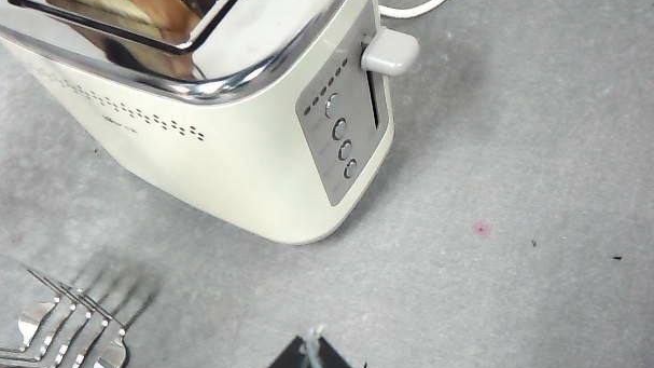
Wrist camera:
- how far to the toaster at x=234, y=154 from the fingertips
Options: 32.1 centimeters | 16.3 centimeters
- 16.3 centimeters
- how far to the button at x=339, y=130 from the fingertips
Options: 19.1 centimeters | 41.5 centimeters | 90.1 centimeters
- 19.1 centimeters
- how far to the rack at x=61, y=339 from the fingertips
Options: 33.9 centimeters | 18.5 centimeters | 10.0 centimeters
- 33.9 centimeters
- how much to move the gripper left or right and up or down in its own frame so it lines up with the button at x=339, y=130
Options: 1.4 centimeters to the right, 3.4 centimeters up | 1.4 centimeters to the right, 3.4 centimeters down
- 1.4 centimeters to the right, 3.4 centimeters up
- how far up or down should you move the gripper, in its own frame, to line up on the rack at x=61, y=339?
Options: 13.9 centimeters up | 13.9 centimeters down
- 13.9 centimeters down
